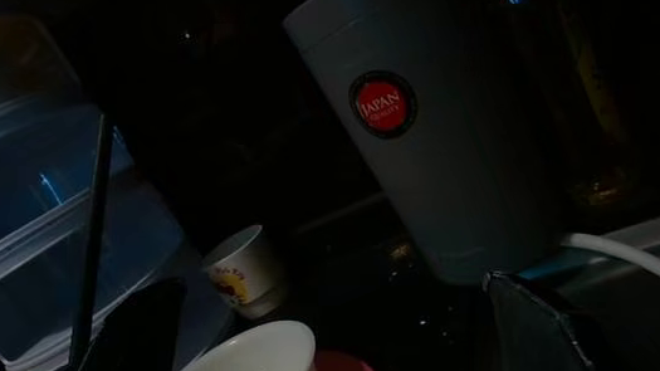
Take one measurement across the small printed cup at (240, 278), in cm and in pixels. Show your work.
Actual span: about 7.3 cm
Edge pixels: (217, 290), (277, 260)
Span in pixels = sqrt((277 - 217)^2 + (290 - 260)^2) = 67 px
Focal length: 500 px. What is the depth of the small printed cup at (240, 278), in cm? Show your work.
Distance = focal length * actual span / span in pixels = 500 * 7.3 / 67 = 54.5 cm
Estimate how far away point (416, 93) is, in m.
0.327
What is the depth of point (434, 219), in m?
0.369
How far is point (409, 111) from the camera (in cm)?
33.2
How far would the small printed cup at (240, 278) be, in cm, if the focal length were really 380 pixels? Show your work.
Distance = focal length * actual span / span in pixels = 380 * 7.3 / 67 = 41.4 cm
